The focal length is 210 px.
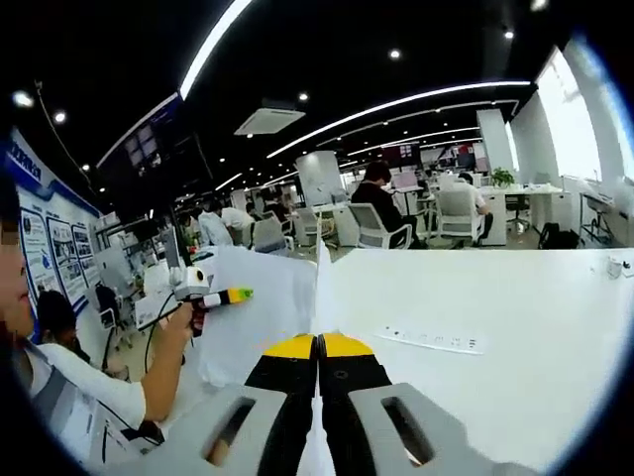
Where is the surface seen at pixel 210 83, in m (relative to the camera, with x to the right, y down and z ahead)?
(-1.443, -2.125, 1.938)

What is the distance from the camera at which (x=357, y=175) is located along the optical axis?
5726 mm

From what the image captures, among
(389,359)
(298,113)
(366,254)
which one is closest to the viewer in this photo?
(389,359)

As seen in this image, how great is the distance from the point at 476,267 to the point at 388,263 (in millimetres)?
398

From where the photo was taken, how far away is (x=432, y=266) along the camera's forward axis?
0.752m

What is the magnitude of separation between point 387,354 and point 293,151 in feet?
19.037

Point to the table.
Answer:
[515, 327]

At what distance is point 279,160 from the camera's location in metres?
5.501

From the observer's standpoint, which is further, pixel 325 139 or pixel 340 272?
pixel 325 139

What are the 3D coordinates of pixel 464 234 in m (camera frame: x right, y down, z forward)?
(1.602, -0.071, 1.871)

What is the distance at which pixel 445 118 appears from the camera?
456.9 centimetres

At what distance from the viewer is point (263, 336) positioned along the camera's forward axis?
35.0cm

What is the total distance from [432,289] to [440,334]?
0.742 ft

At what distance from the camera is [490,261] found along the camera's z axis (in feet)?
2.014

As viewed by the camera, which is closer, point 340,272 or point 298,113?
point 340,272

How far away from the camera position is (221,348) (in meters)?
0.354

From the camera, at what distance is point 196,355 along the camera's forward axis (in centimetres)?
50.6

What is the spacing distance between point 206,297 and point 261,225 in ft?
9.595
